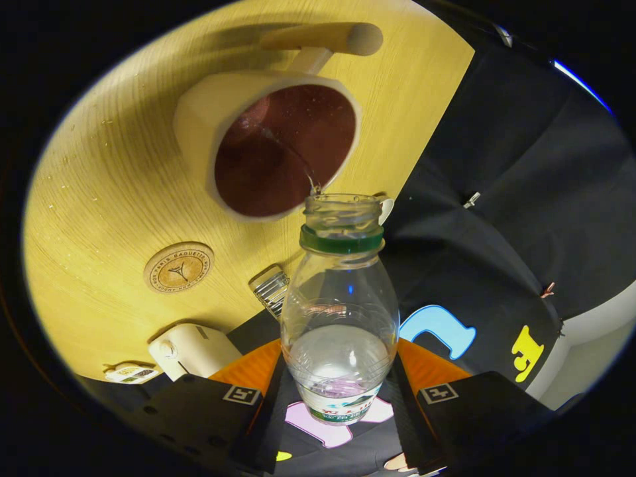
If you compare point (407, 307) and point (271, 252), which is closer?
point (271, 252)

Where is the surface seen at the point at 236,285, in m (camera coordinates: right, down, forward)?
(-0.159, 0.101, 0.392)

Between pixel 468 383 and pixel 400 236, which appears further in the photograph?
pixel 400 236

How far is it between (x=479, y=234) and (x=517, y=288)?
38.3 centimetres

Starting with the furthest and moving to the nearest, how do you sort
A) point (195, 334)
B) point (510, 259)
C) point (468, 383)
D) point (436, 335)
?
point (510, 259) → point (436, 335) → point (195, 334) → point (468, 383)

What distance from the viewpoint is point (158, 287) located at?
0.224 meters

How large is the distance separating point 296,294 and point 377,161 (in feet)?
1.336

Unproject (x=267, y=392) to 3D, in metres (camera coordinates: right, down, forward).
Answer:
(-0.026, 0.079, 0.072)

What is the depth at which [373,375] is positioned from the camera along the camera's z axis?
8.5 cm

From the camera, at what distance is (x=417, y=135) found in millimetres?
434

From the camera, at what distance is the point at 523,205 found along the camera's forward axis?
667 mm

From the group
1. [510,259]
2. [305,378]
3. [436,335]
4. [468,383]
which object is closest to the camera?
[468,383]

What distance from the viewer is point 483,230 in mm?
793

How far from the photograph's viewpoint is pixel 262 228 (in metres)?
0.336

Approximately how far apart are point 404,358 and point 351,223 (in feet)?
0.294

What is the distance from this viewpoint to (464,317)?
61.7 centimetres

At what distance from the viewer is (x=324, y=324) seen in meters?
0.087

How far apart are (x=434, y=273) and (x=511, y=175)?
66.6 centimetres

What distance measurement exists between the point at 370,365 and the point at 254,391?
0.185 ft

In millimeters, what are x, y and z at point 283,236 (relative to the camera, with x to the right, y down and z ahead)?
(-63, -5, 399)

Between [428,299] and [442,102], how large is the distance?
2.302 feet

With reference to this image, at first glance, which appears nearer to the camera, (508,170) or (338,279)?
(338,279)

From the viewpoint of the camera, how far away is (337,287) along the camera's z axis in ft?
0.283
